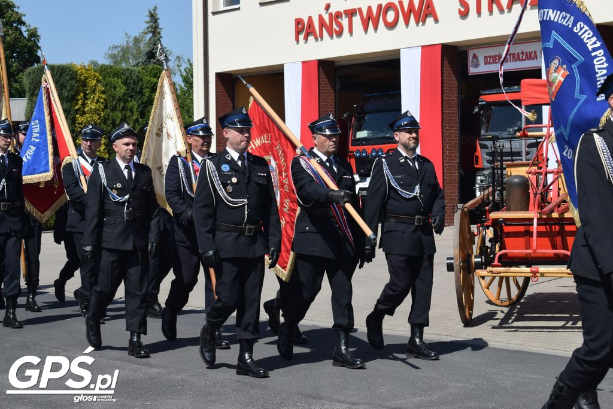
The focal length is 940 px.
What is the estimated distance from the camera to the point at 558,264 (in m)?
8.51

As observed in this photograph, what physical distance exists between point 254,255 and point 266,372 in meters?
0.86

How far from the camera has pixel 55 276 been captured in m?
13.8

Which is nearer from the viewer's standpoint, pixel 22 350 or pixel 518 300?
pixel 22 350

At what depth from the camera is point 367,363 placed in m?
7.23

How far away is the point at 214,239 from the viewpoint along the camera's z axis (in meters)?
7.00

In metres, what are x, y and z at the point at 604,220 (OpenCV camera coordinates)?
(1.47, 0.08, 4.62)

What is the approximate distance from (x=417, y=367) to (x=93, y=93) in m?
24.6

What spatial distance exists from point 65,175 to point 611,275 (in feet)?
22.0

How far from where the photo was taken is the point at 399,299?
754 centimetres

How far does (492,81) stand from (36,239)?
50.4ft

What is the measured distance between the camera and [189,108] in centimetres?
5359

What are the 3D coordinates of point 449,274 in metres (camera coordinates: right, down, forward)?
(1.95, 0.96, 12.84)

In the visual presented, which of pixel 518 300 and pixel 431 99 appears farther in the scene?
pixel 431 99

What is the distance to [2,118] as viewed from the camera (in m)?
12.4

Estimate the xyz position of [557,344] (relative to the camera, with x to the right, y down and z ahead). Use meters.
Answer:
(2.08, 1.16, 7.79)

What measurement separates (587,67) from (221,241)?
3177mm

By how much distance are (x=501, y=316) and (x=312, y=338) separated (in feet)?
6.88

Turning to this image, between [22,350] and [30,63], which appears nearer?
[22,350]

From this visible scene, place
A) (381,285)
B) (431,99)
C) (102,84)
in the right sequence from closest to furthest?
(381,285)
(431,99)
(102,84)

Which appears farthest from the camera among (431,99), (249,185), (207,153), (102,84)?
(102,84)

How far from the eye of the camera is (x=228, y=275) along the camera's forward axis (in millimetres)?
6926

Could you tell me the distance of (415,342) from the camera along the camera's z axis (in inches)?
290
